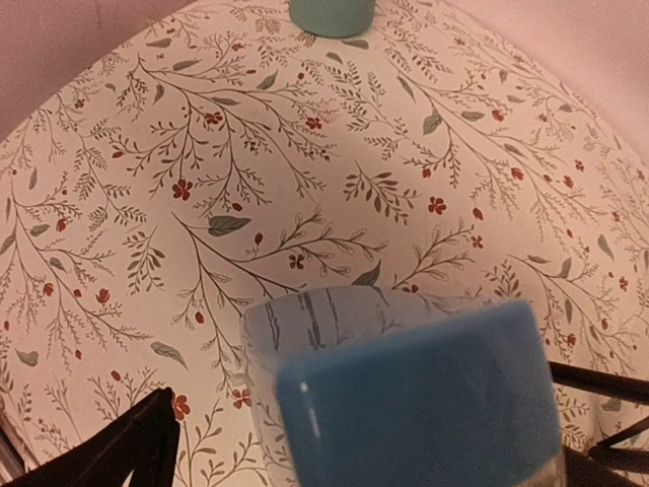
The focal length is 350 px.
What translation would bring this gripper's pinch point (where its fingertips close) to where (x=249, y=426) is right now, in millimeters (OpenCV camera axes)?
(-48, 72, 108)

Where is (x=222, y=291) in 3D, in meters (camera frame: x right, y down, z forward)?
(-0.070, 0.037, 0.234)

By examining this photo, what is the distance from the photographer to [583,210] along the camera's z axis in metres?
0.293

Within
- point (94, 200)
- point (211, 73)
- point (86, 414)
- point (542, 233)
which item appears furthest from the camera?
point (211, 73)

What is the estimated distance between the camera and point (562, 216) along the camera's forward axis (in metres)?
0.287

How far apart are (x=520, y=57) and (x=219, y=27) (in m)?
0.396

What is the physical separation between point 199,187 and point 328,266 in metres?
0.120

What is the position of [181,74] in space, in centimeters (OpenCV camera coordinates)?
(-14.4, -16.8, 30.8)

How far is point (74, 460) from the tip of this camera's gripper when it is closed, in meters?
0.069

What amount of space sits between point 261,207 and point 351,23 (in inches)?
9.16

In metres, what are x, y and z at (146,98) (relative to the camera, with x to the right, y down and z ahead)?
(-0.173, -0.138, 0.293)

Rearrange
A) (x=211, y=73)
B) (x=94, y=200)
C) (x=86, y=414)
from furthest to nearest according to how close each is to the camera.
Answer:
(x=211, y=73) → (x=94, y=200) → (x=86, y=414)

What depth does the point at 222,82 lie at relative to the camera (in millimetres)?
306

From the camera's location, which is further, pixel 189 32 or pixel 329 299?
pixel 189 32

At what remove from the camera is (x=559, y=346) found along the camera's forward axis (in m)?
0.239

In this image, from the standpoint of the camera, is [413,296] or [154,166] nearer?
[413,296]

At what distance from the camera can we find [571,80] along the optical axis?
36.7 centimetres

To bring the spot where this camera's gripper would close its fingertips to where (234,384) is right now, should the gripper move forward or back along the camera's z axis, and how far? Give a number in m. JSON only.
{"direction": "forward", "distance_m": 0.118}

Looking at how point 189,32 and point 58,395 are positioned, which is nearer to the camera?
point 58,395

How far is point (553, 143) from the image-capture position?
0.322 meters

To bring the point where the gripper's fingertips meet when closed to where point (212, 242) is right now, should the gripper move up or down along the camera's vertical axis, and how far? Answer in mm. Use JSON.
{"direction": "up", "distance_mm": 49}

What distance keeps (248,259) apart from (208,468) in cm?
15.2

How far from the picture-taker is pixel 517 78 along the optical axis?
0.358 m

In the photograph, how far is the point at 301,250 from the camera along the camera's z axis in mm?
251

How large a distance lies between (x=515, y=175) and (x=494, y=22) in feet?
0.893

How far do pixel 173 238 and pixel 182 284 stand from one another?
3.7 cm

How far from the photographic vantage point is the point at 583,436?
20.9 cm
